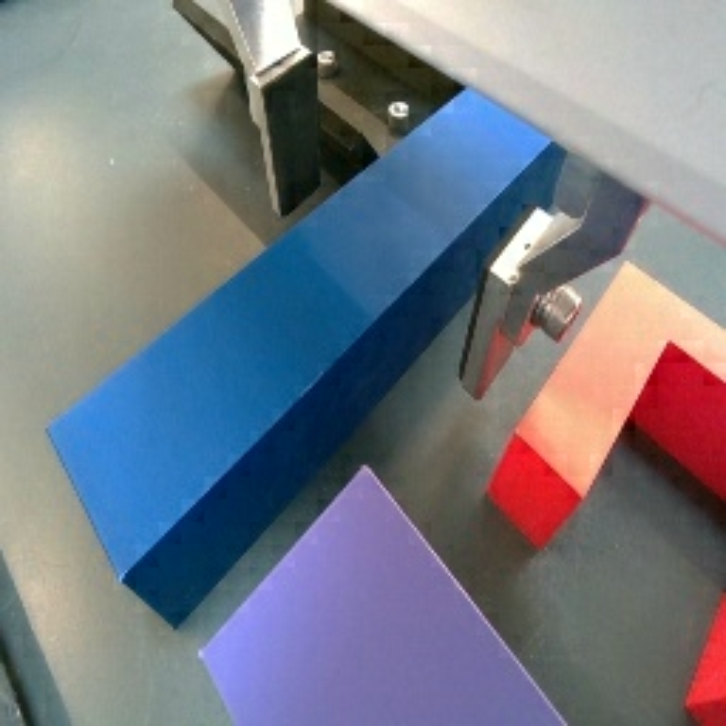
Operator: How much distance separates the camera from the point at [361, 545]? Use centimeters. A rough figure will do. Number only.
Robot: 6
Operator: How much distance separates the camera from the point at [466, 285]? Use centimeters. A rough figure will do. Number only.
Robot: 16
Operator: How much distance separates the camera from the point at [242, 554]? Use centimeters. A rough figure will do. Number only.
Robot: 13
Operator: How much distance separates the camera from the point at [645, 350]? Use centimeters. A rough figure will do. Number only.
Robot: 13
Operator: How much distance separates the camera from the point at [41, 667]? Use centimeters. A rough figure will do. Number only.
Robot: 11
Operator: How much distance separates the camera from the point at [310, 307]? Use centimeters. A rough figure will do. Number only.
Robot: 12
